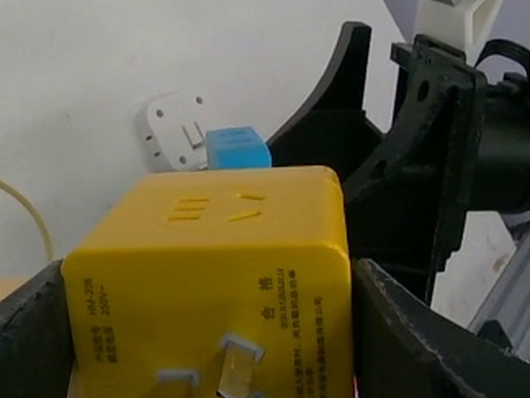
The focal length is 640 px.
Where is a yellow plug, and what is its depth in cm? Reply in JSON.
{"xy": [211, 285], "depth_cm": 12.7}
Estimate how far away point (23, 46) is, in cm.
40.2
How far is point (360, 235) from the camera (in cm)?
24.6
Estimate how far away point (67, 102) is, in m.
0.411
